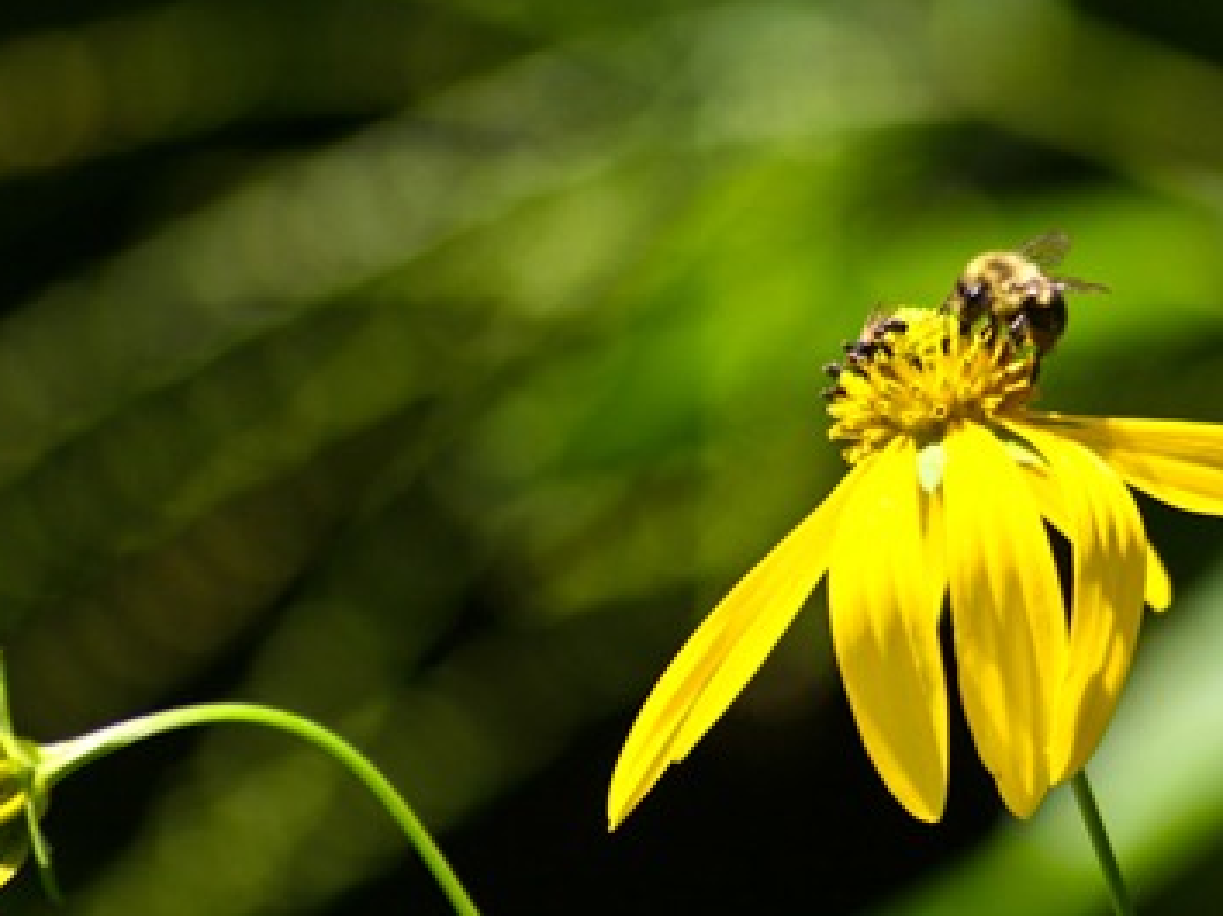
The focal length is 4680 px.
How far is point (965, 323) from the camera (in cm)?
39.0
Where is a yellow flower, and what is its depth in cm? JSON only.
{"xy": [982, 565], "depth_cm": 32.6}
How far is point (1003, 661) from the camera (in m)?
0.319
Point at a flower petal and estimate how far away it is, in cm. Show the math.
Position in the image: (1003, 613)
Edge pixels: (979, 426), (1027, 814)
Apparent size = sqrt((1027 - 979)^2 + (814 - 426)^2) = 391 px
True size: about 2.7 cm
Depth = focal length * true size / apparent size = 4680 * 2.7 / 391 = 32.3 cm
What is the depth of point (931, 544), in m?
0.335
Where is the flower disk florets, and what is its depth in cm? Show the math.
Position in the image: (924, 381)
Edge pixels: (827, 409), (1031, 354)
Apparent size = sqrt((1031 - 827)^2 + (409 - 354)^2) = 211 px
True size: about 1.7 cm
Depth = focal length * true size / apparent size = 4680 * 1.7 / 211 = 37.7 cm
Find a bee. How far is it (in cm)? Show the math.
Position in the image: (1020, 292)
Edge pixels: (944, 302), (1103, 285)
Apparent size = sqrt((1103 - 944)^2 + (302 - 285)^2) = 160 px
True size: about 1.4 cm
Depth = focal length * true size / apparent size = 4680 * 1.4 / 160 = 41.0 cm
